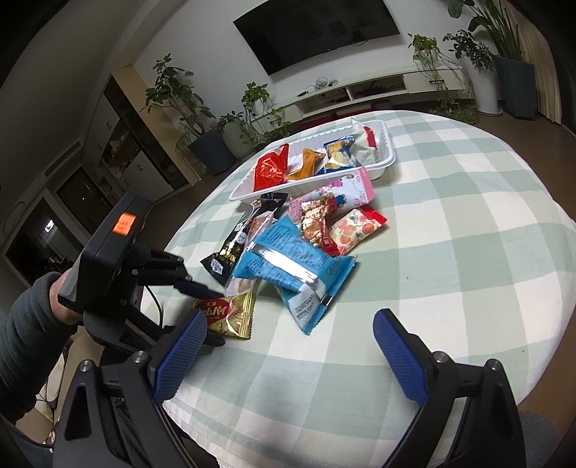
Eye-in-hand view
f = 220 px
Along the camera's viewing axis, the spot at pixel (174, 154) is 257 centimeters out.
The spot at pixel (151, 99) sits 162 centimeters from the camera.
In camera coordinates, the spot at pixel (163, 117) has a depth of 232 centimeters.
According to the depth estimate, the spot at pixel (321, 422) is 11 centimeters from the camera.
